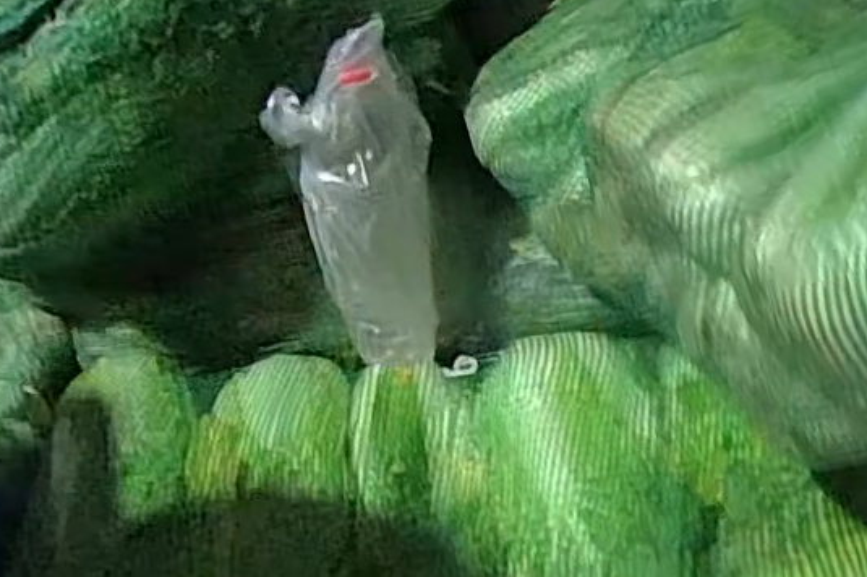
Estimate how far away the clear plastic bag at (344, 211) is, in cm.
76.3
